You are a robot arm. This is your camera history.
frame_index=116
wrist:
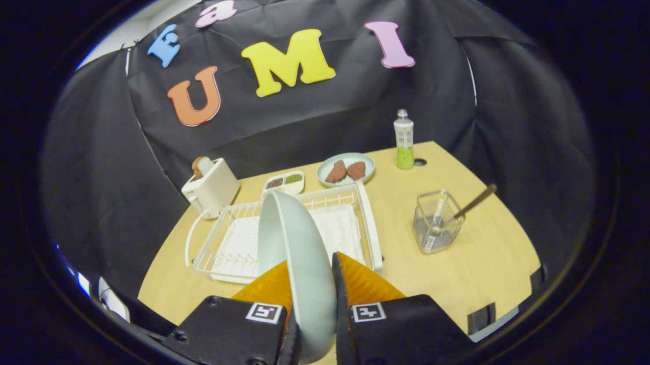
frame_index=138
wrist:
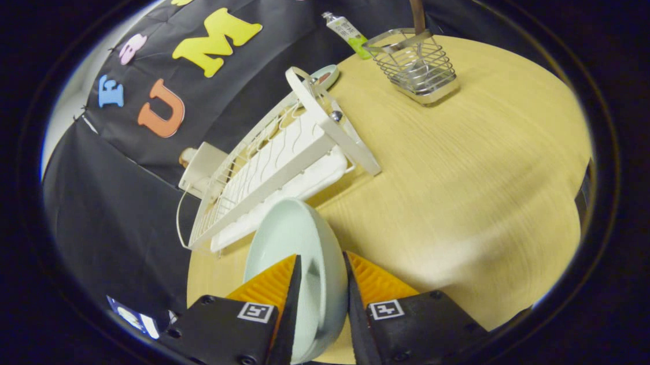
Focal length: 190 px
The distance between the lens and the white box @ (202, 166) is 519mm.
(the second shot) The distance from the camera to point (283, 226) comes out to 216mm.
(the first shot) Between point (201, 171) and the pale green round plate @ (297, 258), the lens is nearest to the pale green round plate @ (297, 258).
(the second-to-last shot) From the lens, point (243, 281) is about 312mm away.
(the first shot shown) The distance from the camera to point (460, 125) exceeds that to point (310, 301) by 671mm.
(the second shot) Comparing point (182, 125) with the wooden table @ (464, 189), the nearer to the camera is the wooden table @ (464, 189).
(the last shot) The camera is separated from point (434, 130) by 169mm.
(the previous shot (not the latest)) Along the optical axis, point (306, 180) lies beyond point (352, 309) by 613mm.
